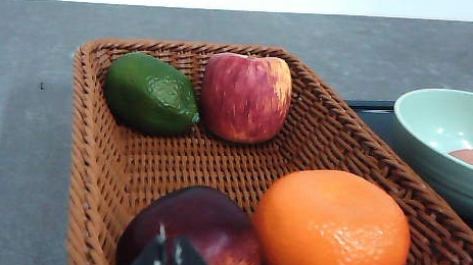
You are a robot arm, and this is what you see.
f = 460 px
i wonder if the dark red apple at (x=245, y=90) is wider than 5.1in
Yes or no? no
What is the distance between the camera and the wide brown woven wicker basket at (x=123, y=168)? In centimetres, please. 33.1cm
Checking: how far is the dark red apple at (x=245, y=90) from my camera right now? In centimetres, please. 33.7cm
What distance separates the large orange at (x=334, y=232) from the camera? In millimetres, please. 216mm
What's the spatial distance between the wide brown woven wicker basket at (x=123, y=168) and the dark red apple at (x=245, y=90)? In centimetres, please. 10.5cm
